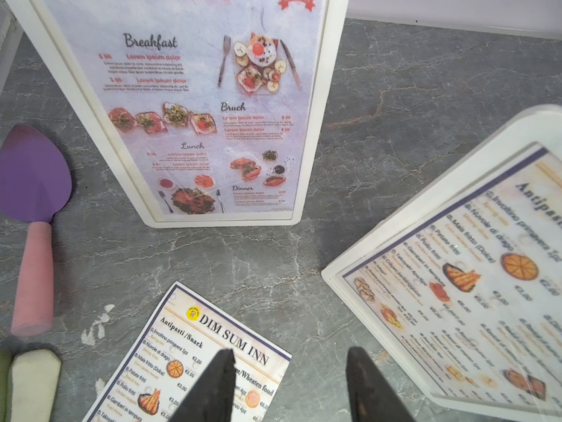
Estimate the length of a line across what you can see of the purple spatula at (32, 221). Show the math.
True size ≈ 20.6 cm
Endpoints: (32, 128), (32, 335)
Size in the image = 335 - 128 = 207 px
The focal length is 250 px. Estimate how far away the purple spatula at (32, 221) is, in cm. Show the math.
Distance from the camera = focal length · true size / size in the image = 250 · 20.6 / 207 = 24.9 cm
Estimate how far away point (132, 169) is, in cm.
21.0
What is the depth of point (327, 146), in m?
0.335
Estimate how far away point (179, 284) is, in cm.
26.4
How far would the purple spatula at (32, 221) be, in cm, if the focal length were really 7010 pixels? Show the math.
Distance from the camera = focal length · true size / size in the image = 7010 · 20.6 / 207 = 697.6 cm
